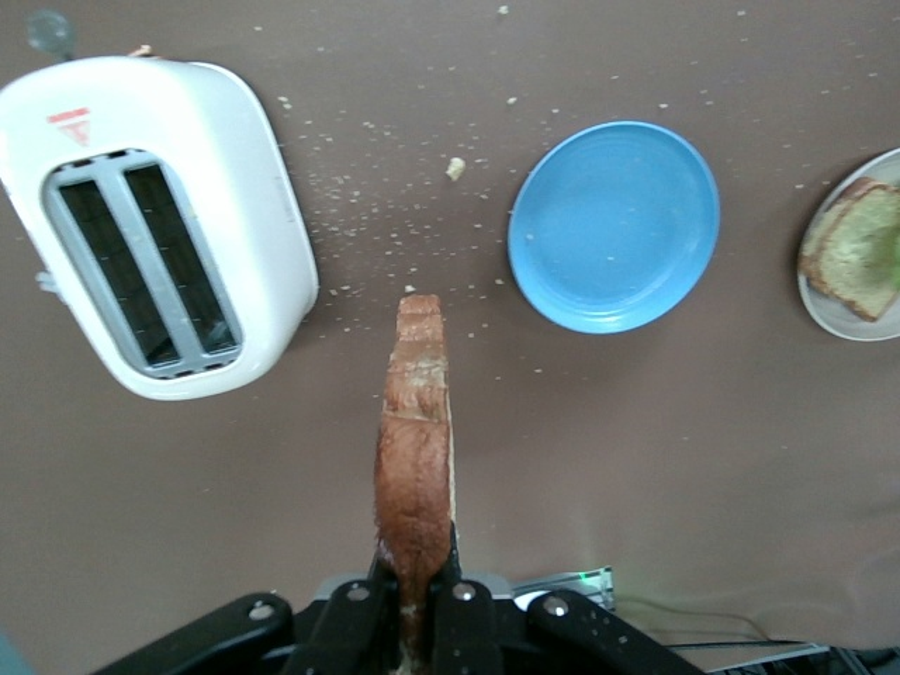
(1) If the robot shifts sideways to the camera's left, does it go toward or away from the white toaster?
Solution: toward
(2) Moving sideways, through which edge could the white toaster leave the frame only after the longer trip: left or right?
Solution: right
